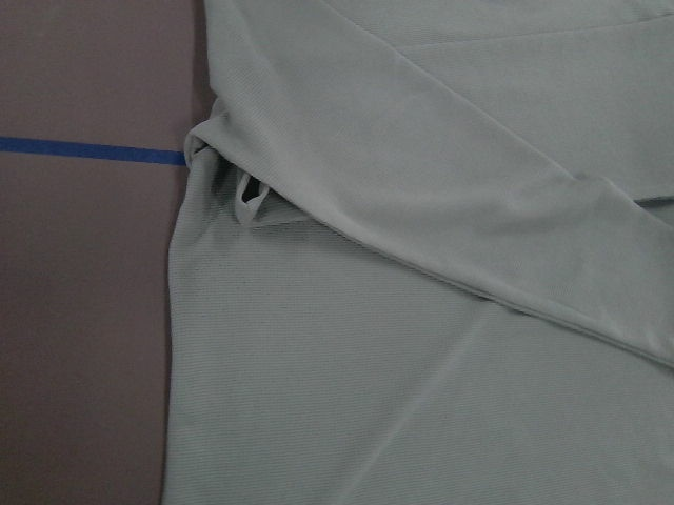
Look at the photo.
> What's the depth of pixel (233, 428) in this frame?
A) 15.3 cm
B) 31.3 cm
B
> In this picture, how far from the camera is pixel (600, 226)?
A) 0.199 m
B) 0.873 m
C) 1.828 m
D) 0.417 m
D
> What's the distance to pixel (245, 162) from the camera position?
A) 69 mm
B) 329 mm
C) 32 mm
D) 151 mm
B
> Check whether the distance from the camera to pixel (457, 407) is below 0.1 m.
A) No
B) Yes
A
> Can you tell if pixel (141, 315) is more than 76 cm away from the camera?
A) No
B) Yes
A
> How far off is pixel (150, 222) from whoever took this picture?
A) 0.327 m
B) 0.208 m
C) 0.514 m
A
